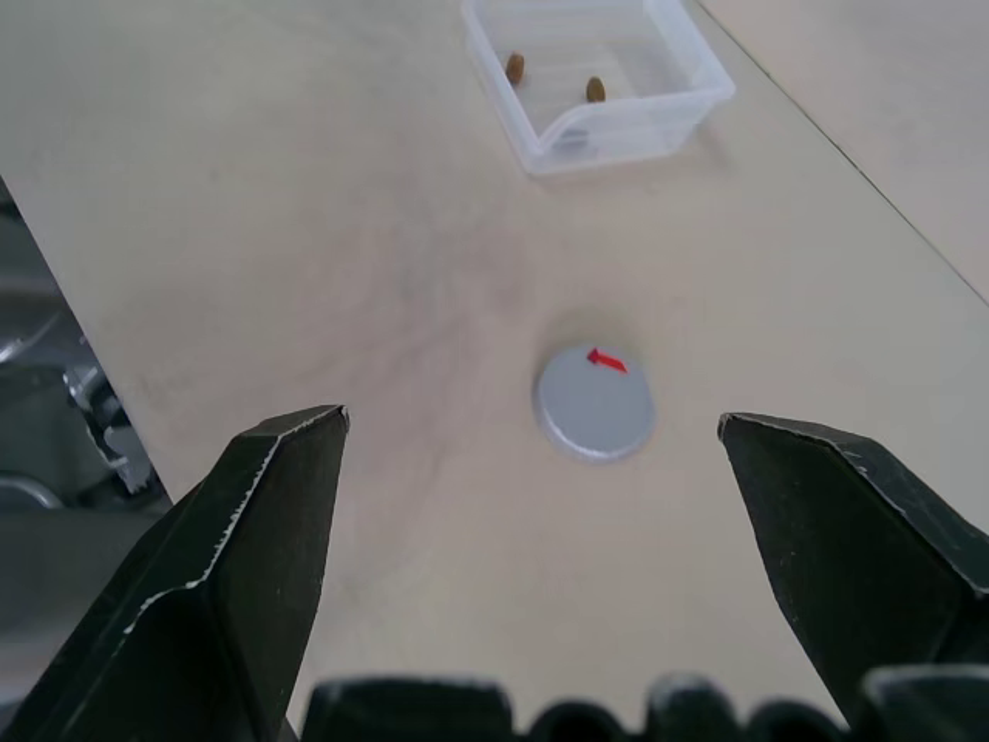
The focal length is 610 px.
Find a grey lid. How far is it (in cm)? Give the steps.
Location: (592, 398)
Edges: (576, 346), (610, 460)
Span in pixels = sqrt((610 - 576)^2 + (460 - 346)^2) = 119 px
Physical span: about 5.5 cm
Distance = focal length * physical span / span in pixels = 610 * 5.5 / 119 = 28.2 cm
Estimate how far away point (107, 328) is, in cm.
25.1
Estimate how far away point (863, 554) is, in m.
0.068
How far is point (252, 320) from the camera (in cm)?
26.7
